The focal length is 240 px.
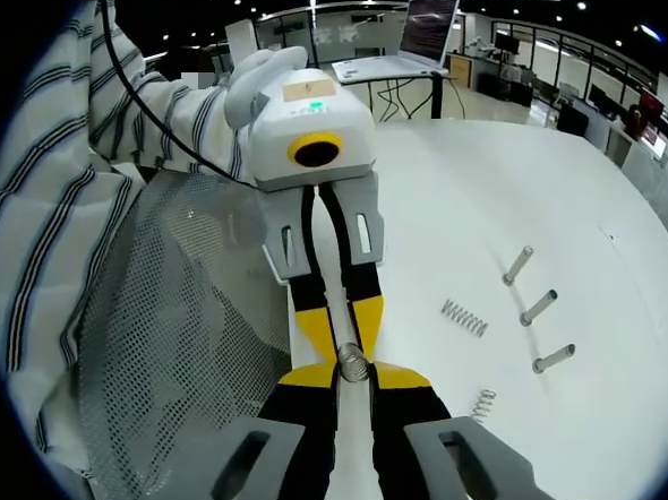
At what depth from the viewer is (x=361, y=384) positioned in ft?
0.631

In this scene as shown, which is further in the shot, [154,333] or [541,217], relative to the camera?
[541,217]

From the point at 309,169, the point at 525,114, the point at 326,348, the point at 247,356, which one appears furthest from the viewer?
the point at 525,114

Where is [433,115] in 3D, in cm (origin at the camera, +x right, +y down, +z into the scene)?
(32.9, -46.5, 68.0)

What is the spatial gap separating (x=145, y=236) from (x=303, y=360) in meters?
0.192

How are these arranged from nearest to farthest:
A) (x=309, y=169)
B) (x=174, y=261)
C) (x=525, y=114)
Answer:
(x=309, y=169)
(x=174, y=261)
(x=525, y=114)

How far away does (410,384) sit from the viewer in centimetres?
8.0

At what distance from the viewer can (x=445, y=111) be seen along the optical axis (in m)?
2.476

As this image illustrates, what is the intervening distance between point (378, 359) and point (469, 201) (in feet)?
0.877

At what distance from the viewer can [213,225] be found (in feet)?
0.846

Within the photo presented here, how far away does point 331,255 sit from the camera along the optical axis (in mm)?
293

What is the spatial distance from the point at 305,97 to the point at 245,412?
0.247 m

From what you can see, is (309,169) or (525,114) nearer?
(309,169)

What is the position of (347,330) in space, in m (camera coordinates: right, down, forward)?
(0.012, 0.080, 0.228)

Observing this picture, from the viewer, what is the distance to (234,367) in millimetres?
200

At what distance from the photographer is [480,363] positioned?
18.0 cm

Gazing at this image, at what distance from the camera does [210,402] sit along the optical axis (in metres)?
0.155

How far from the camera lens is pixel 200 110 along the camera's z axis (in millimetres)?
177

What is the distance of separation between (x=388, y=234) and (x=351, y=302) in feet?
0.551

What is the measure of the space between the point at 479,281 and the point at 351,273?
17.6cm

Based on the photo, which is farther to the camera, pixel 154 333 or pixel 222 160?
pixel 222 160

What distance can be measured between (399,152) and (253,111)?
390 millimetres

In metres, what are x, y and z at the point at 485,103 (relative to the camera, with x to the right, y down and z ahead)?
(2.391, -2.437, 2.791)
